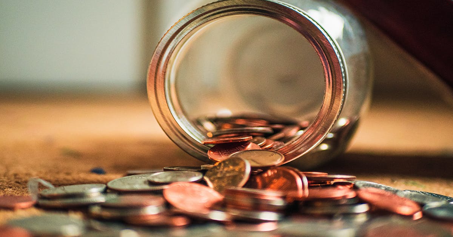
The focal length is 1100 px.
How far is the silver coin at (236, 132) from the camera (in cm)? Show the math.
Edge pixels: (207, 133), (273, 130)
Actual span ≈ 2.5 cm
Span in the image = √((273 − 207)² + (133 − 130)²) = 66 px
Depth = focal length × actual span ÷ span in the image = 1100 × 2.5 ÷ 66 = 41.7 cm
